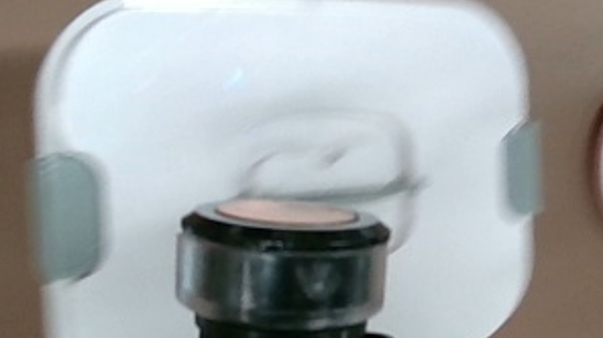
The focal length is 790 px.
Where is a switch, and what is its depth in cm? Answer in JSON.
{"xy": [280, 271], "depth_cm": 12.5}
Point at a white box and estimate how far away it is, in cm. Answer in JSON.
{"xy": [137, 100], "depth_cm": 42.9}
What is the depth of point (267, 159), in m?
0.467
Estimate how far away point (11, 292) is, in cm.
54.4
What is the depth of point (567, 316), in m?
0.795
